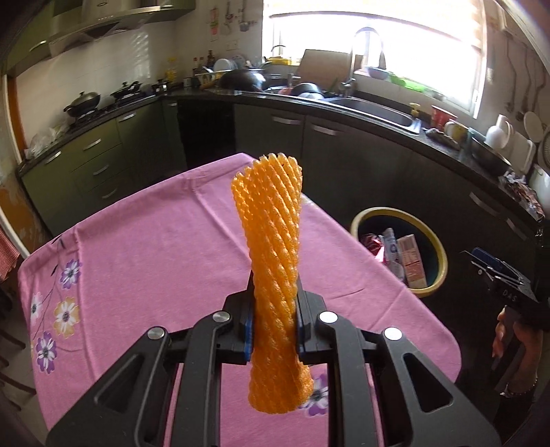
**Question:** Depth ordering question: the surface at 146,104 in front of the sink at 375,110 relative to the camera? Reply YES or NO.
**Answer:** NO

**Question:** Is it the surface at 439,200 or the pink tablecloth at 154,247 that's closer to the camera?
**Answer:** The pink tablecloth at 154,247

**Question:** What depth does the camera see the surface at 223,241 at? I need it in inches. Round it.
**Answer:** About 12 inches

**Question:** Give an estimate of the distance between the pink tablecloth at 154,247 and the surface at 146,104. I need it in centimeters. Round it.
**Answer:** About 155 centimeters

